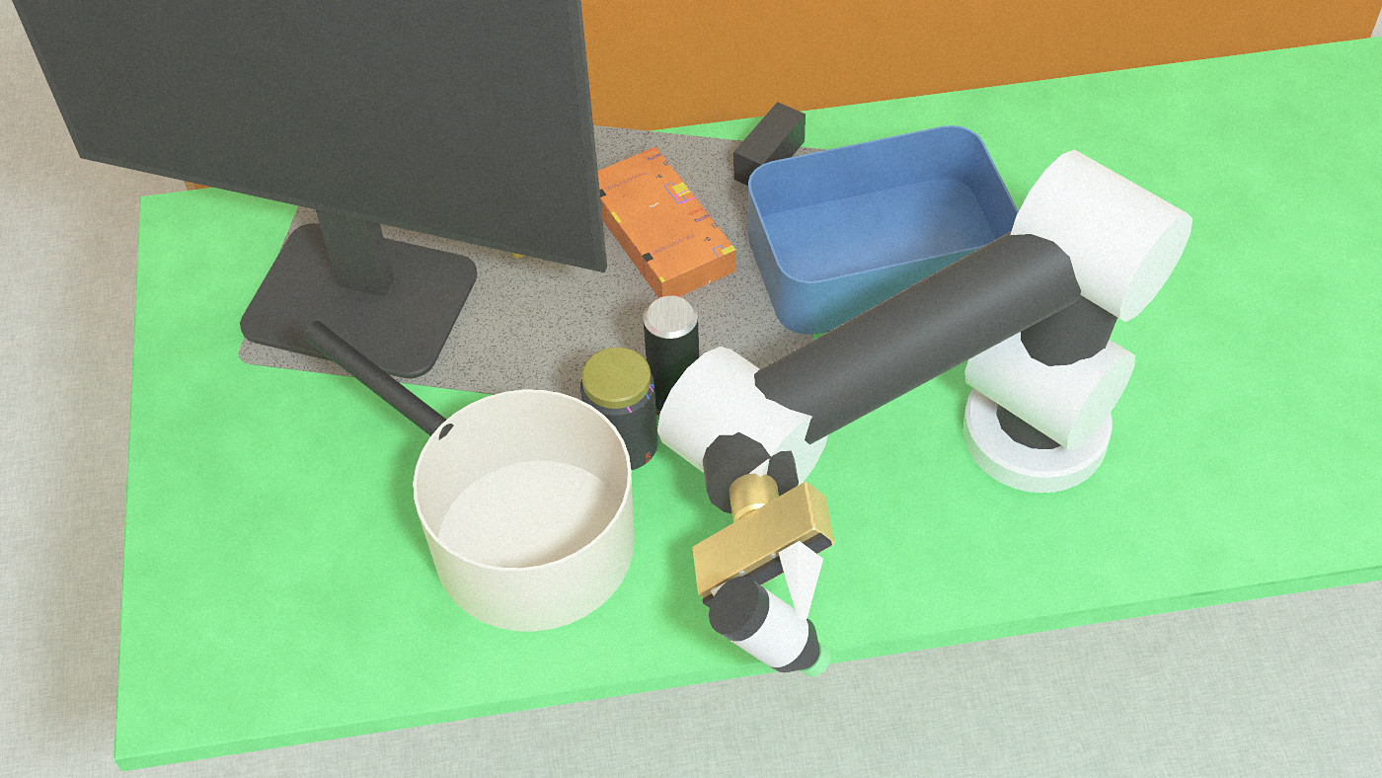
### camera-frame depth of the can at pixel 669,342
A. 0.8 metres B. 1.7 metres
B

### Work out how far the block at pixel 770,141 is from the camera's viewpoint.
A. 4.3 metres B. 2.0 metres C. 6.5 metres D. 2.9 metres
B

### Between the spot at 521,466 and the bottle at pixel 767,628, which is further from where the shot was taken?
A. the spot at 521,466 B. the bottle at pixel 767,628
A

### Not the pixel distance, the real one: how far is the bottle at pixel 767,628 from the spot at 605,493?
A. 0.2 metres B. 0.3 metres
B

